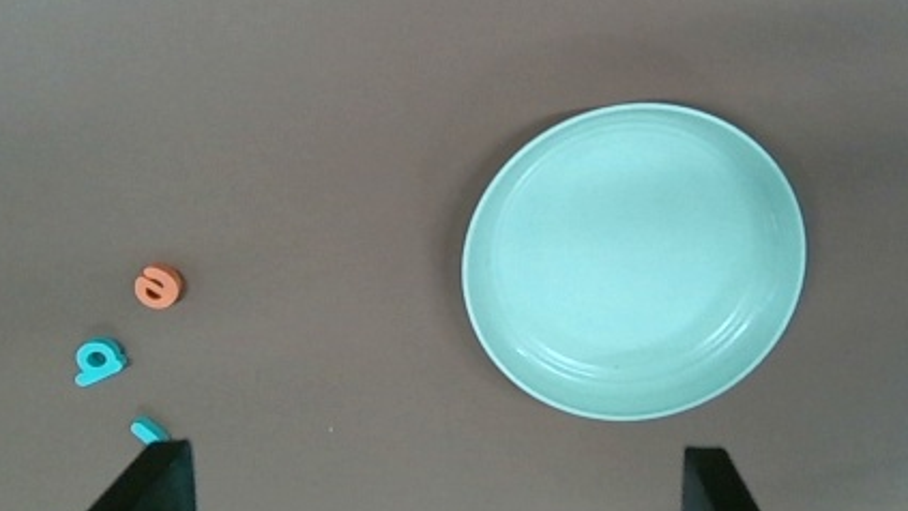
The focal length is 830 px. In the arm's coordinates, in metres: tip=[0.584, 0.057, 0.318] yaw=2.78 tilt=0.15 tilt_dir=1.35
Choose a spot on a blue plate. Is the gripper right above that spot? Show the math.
Blue plate: at (636, 245)
Spot straight below the gripper: (463, 119)
Offset right in the picture ~ 0.101 m
Offset up in the picture ~ -0.078 m
Picture right, in the arm's axes = (cos(yaw), sin(yaw)) = (cos(2.78), sin(2.78)) = (-0.935, 0.354)
Picture up, in the arm's axes = (-sin(yaw), cos(yaw)) = (-0.354, -0.935)
Move = offset right * picture right + offset up * picture up = 0.101 * (-0.935, 0.354) + (-0.078) * (-0.354, -0.935) = (-0.067, 0.109) m
Target = tip + move = (0.584, 0.057) + (-0.067, 0.109) = (0.517, 0.166) m
Length of the move = sqrt((-0.067)**2 + 0.109**2) = 0.128 m
Lined up (within 0.02 m)? 0.128 >= 0.02, so no
